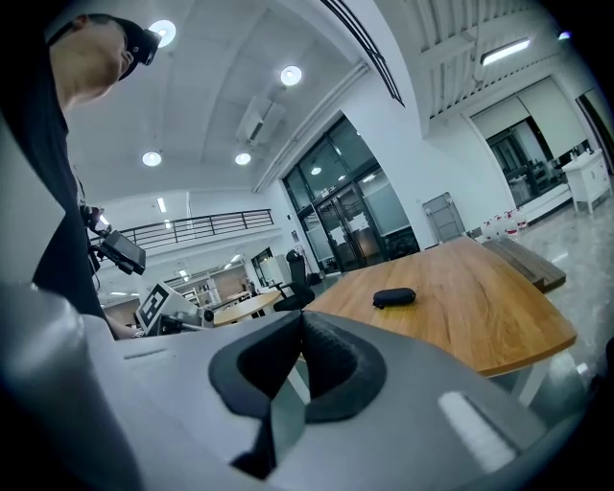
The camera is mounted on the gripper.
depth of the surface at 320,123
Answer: 3.37 m
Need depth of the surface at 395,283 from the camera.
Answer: 0.60 m
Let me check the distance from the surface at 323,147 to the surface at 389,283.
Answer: 4.53 m
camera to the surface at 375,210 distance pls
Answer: 3.49 m
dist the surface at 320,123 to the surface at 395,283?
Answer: 4.43 m
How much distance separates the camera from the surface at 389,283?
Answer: 0.64 m
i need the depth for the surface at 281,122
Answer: 3.67 m
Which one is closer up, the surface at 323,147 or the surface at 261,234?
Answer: the surface at 323,147
